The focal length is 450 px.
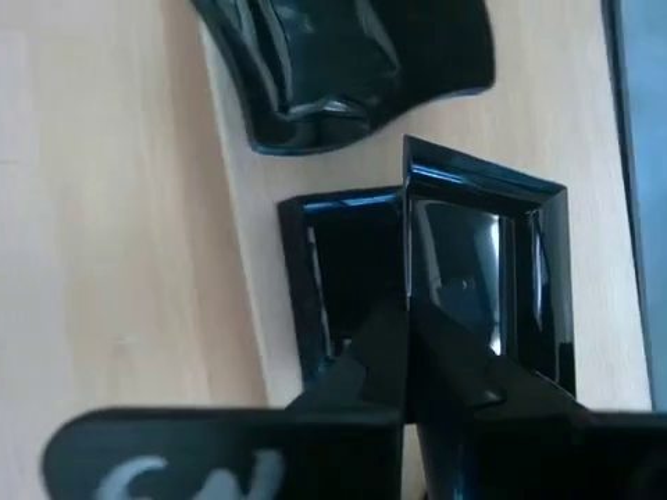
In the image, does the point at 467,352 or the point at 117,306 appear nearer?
the point at 467,352

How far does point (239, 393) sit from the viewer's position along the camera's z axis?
0.660 ft

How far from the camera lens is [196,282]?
197 mm

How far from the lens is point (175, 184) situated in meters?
0.194

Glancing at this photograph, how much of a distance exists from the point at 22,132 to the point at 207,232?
75 millimetres

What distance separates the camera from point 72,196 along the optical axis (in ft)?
0.586

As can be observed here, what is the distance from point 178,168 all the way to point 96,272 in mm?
53

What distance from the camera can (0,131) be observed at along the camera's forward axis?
0.169 meters

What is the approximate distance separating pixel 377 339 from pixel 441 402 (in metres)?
0.015

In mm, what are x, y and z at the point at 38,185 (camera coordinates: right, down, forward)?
(-110, -24, 174)

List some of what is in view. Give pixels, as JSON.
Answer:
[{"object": "rounded wavy-edged plate", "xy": [350, 63]}, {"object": "raised-rim square plate", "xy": [475, 264]}]

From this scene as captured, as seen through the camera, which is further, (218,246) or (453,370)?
(218,246)

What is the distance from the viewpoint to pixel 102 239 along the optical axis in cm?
18.3

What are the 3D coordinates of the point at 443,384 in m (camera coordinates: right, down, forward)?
(0.018, 0.021, 0.071)

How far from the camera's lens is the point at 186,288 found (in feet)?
0.640

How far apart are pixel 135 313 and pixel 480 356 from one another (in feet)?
0.507

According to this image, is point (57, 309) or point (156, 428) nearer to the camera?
point (156, 428)

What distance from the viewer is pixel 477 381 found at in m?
0.065
